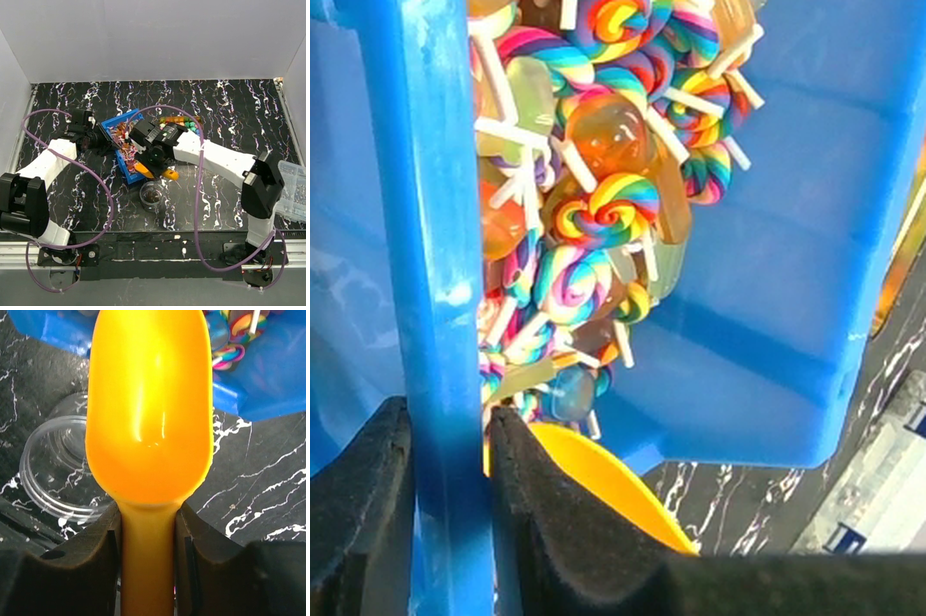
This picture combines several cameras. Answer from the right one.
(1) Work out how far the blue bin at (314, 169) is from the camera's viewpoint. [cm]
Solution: 13.5
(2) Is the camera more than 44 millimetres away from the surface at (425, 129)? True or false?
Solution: true
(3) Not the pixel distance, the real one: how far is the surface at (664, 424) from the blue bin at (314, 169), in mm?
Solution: 189
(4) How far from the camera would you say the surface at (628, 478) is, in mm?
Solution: 246
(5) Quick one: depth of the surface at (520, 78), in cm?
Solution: 15.8
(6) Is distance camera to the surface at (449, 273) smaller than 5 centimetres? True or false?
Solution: false
